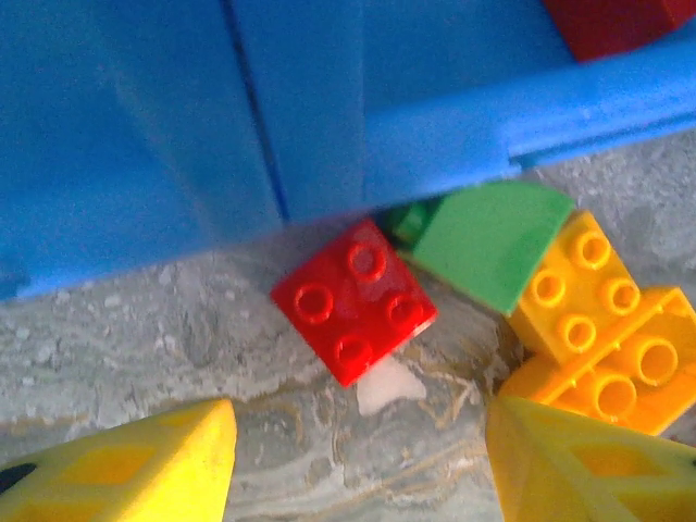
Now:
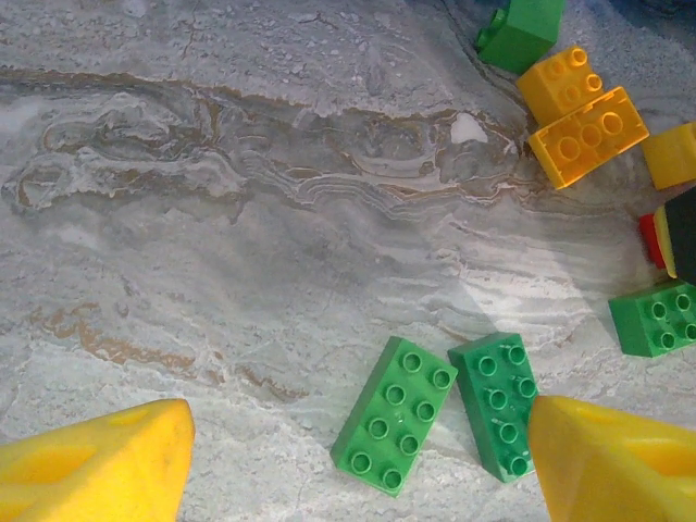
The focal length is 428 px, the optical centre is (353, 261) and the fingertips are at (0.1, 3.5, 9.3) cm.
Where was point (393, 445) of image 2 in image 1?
out of view
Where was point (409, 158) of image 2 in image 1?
[285, 461]
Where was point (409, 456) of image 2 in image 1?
out of view
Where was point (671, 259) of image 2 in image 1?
out of view
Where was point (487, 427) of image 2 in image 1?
out of view
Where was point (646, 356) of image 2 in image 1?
out of view
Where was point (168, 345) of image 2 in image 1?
out of view
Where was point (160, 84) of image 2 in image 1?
out of view
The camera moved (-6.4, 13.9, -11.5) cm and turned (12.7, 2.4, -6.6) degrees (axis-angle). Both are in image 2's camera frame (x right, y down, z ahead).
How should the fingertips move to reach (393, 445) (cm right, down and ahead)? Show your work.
Same point in image 1: out of view, so can't triangulate
Depth ≈ 18.8 cm
Right of the camera = (x − centre x) × depth ÷ focal length = (393 − 353) × 18.8 ÷ 428 = 1.8 cm
Down from the camera = (y − centre y) × depth ÷ focal length = (445 − 261) × 18.8 ÷ 428 = 8.1 cm
From the fingertips = (right, down, depth) − fingertips = (1.8, 8.1, 18.8) − (0.1, 3.5, 9.3) = (1.7, 4.6, 9.5) cm
Is that point where the fingertips would close? no
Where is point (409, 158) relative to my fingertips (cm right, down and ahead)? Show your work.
Same point in image 1: (285, 461)
Lens distortion: small
With the camera's turn undone = (285, 461) rotated by (-12.7, -2.4, 6.6) degrees = (223, 582)
Parallax in y = 582 − 158 = 424 px
Pixels from centre = 582 − 261 = 321 px
Depth = (focal length × move down − pixels from centre × move ahead) ÷ parallax = (428 × 13.9 − 321 × (-11.5)) ÷ 424 = (5949.2 − (-3691.5)) ÷ 424 = 9640.7 ÷ 424 = 22.7 cm
Right of the camera = (x − centre x) × depth ÷ focal length = (409 − 353) × 22.7 ÷ 428 = 3.0 cm
Down from the camera = (y − centre y) × depth ÷ focal length = (158 − 261) × 22.7 ÷ 428 = -5.5 cm
From the fingertips = (right, down, depth) − fingertips = (3.0, -5.5, 22.7) − (0.1, 3.5, 9.3) = (2.9, -9.0, 13.4) cm
Is that point where the fingertips would close? no
